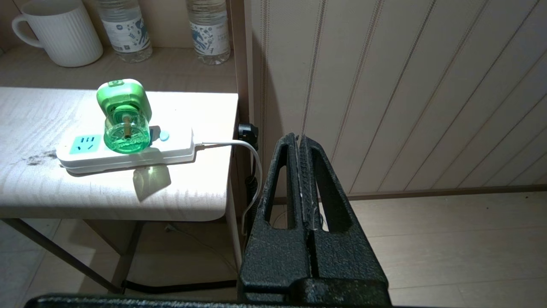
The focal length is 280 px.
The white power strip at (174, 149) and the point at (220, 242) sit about 0.805 m from each other.
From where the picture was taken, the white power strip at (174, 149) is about 0.370 m away.
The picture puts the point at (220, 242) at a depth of 1.088 m.
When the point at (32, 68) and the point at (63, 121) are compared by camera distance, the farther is the point at (32, 68).
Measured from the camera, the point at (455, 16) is 0.587 m away.
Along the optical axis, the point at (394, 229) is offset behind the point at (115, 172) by 0.766 m.
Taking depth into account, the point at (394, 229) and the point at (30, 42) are 1.260 m apart.
